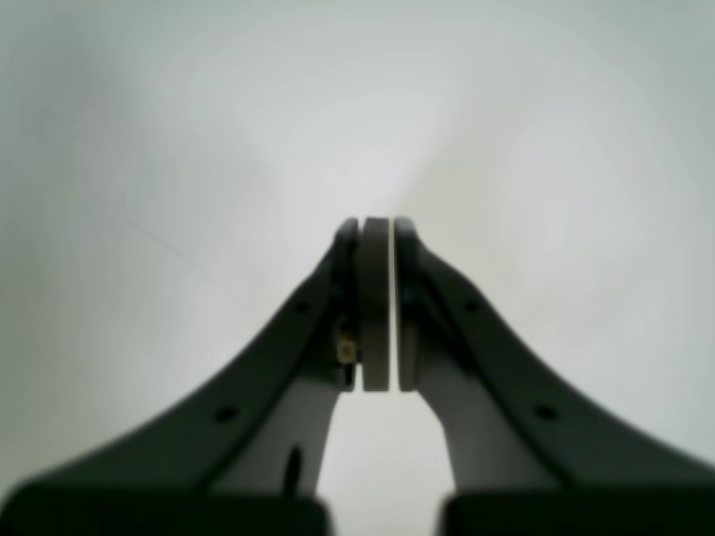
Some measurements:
- the surface at (x=289, y=112) depth (cm): 23.2
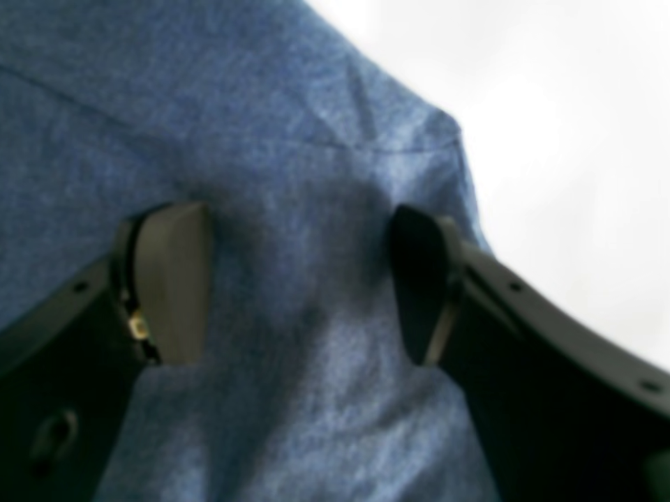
- the surface at (x=344, y=422) depth (cm): 11.3
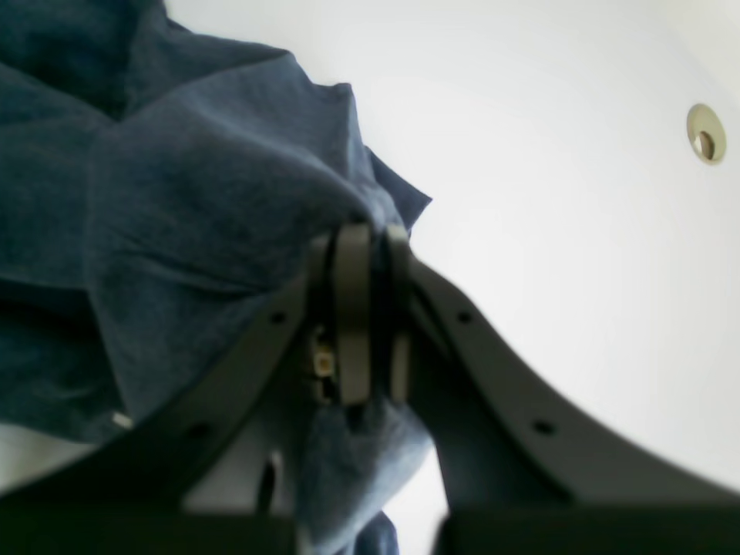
- the surface at (x=469, y=176) depth (cm): 29.2
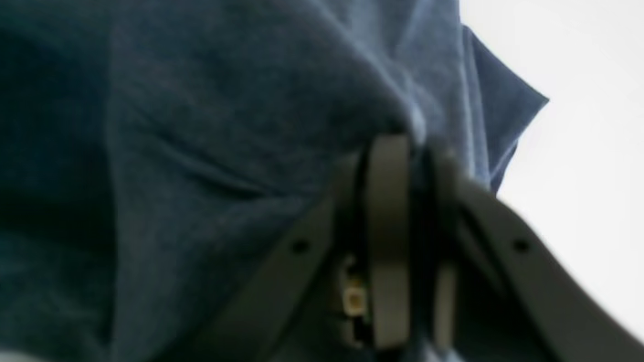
- the surface at (x=297, y=2) depth (cm): 14.1
